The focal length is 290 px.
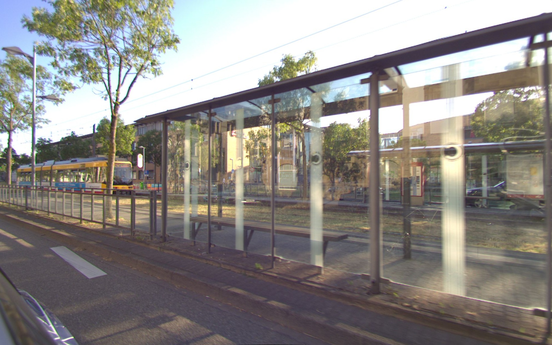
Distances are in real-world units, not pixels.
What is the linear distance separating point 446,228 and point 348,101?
19.6 ft

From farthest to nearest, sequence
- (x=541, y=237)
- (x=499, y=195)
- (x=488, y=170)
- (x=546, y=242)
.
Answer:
1. (x=499, y=195)
2. (x=488, y=170)
3. (x=541, y=237)
4. (x=546, y=242)

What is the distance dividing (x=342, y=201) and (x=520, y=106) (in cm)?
1202

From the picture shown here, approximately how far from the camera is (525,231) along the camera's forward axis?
319 inches

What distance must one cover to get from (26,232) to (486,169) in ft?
54.5

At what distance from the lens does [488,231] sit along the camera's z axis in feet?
26.4

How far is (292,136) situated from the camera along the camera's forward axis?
218 ft

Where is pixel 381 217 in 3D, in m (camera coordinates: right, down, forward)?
(4.28, 1.73, 11.16)

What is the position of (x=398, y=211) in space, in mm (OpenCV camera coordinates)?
(5089, 1550, 11488)

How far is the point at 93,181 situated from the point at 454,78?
26164 mm

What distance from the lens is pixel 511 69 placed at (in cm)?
361

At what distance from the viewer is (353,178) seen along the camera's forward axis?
41.2 metres

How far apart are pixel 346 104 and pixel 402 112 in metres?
0.96

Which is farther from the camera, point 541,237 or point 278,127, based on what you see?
point 541,237

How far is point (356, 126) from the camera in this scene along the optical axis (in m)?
25.4

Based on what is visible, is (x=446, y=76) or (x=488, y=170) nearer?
(x=446, y=76)

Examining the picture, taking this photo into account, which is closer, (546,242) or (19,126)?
(546,242)

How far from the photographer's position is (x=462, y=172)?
2579 millimetres

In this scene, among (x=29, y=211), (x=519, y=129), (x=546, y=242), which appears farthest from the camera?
(x=519, y=129)

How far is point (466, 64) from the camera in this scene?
8.47ft

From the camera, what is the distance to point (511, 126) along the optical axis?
1754 cm

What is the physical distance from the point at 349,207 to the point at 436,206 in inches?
145

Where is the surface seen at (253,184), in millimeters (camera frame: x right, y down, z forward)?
(-3677, 2516, 58749)
